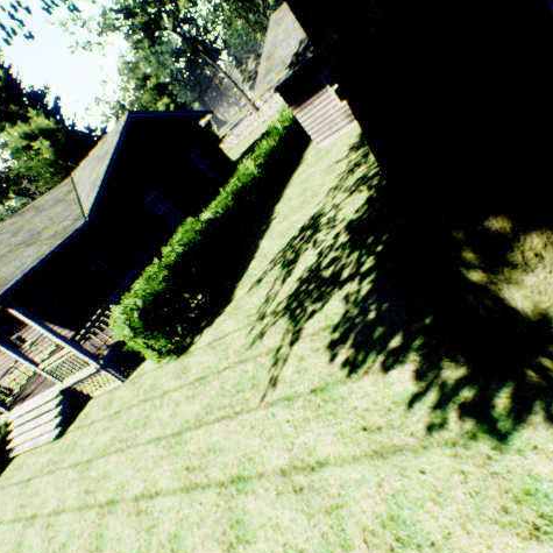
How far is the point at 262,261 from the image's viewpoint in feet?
41.1

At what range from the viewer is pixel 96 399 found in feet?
46.6

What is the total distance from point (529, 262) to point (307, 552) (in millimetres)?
4136

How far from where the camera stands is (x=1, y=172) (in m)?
57.9

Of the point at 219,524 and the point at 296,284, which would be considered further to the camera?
the point at 296,284

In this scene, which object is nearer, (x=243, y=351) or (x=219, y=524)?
(x=219, y=524)

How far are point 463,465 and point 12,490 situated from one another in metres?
15.3

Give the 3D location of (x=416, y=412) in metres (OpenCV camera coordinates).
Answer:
(1.83, 1.77, 4.71)

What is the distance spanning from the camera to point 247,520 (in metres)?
5.48

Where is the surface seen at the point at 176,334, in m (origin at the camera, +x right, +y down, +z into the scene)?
(-2.92, 1.73, 11.50)

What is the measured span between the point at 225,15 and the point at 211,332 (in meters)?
79.1

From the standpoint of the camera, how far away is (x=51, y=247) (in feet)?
42.4

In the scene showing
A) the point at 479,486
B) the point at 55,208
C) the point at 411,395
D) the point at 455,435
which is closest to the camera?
the point at 479,486

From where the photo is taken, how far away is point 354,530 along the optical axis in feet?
14.0

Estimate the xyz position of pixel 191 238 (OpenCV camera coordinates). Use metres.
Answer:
(-2.86, -1.34, 13.22)

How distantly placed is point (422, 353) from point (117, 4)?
4818 centimetres

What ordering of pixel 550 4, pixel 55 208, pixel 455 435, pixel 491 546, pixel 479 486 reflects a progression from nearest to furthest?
pixel 491 546 < pixel 479 486 < pixel 455 435 < pixel 550 4 < pixel 55 208

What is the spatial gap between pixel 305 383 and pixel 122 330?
20.8 feet

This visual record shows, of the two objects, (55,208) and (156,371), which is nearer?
(156,371)

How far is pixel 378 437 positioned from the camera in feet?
15.9

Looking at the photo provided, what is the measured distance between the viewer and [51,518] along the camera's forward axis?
9932 mm

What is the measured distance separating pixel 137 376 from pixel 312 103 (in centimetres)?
1322

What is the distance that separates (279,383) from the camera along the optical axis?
7.19 m
